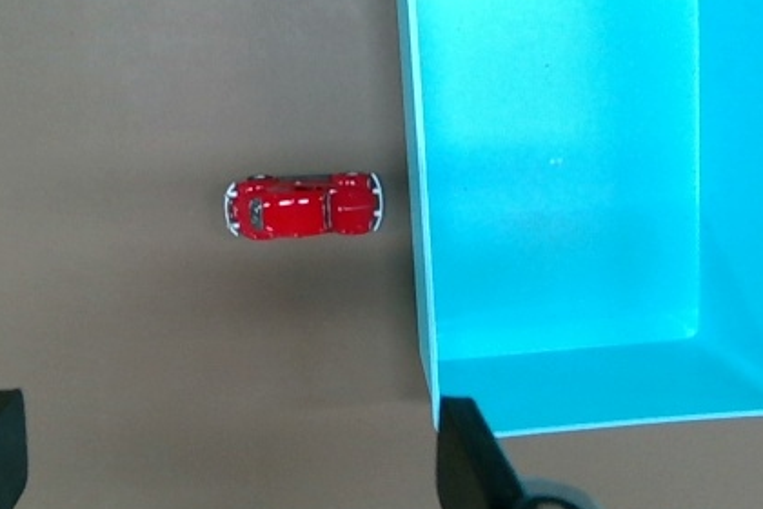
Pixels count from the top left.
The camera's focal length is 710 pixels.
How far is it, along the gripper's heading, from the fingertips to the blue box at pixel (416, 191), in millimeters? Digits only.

314

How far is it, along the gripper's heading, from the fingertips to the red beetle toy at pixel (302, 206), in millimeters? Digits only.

322

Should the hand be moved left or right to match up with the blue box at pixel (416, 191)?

right

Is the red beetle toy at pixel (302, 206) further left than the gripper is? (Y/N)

N.

